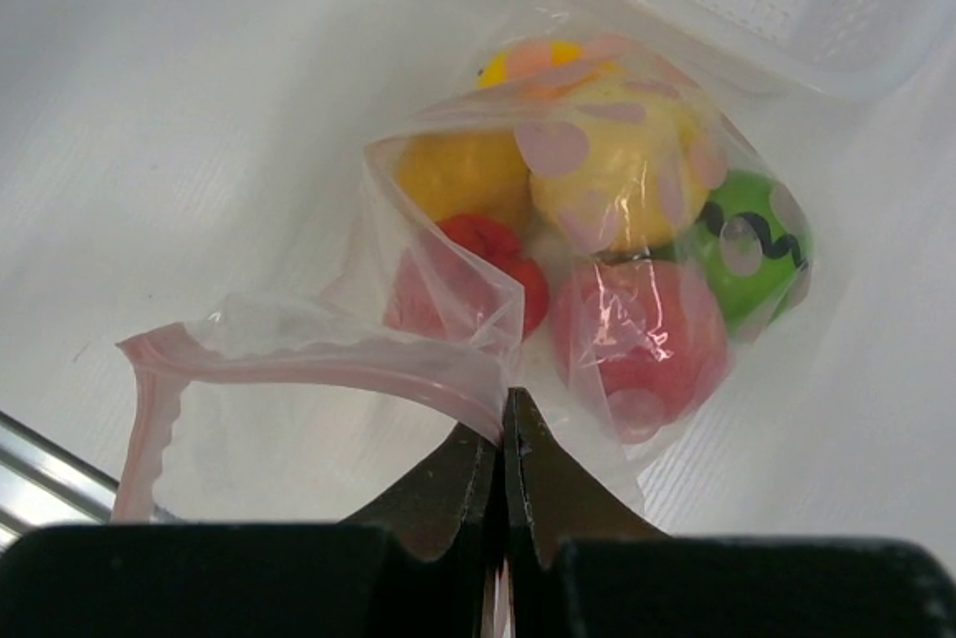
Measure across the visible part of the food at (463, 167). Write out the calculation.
Real span: about 3.6 cm
Endpoints: (463, 133), (463, 214)
Span in pixels = 214 - 133 = 81 px
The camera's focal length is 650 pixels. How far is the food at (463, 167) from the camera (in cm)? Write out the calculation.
Depth = focal length * real span / span in pixels = 650 * 3.6 / 81 = 28.9 cm
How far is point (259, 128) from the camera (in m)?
0.38
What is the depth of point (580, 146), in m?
0.27
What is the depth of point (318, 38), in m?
0.38
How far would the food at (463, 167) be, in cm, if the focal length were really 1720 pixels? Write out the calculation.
Depth = focal length * real span / span in pixels = 1720 * 3.6 / 81 = 76.4 cm
